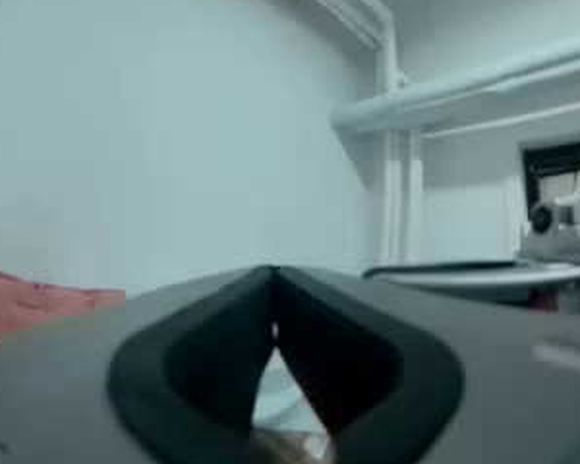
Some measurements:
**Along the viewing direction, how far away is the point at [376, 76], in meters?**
Roughly 2.177 meters.

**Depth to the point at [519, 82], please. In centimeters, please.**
Close to 121.0 centimeters.

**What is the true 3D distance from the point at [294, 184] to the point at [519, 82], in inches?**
Estimated: 56.7 inches.

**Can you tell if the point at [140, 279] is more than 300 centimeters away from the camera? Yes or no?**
No

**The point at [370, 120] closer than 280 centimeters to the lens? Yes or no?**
Yes

